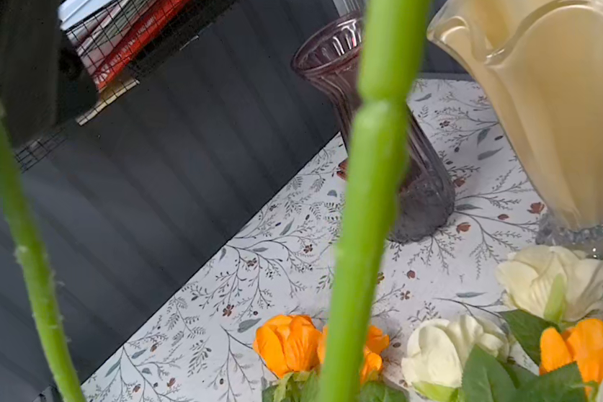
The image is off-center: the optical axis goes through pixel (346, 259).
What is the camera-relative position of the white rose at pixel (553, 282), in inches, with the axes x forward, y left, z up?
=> (14.7, -6.7, -0.9)
